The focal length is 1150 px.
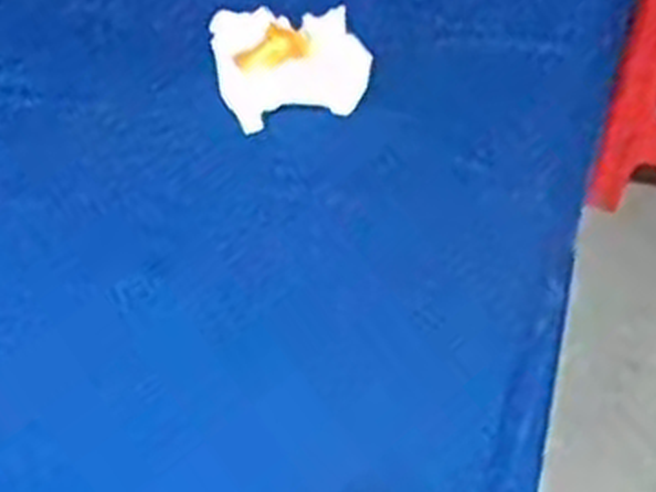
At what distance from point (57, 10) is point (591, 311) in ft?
3.329

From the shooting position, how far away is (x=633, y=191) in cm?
196.9

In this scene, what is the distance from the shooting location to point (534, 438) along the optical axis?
0.677m

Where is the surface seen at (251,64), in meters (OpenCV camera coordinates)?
(-0.063, -0.148, 0.954)

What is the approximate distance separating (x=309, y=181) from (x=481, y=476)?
30.9 cm

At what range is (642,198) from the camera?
195.5cm

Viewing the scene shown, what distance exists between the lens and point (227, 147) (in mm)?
898

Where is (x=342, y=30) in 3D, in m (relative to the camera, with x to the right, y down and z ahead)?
(0.012, -0.183, 0.999)

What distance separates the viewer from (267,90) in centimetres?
95.0

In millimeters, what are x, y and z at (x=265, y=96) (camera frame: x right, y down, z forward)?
(-51, -122, 949)

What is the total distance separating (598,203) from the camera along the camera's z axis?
1.996 metres

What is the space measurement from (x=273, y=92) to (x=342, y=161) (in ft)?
0.309

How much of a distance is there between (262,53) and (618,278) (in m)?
1.051

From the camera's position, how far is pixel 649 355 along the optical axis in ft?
5.802

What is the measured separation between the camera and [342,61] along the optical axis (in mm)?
980

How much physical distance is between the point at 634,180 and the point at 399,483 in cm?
149.2

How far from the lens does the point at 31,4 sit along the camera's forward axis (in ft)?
3.728
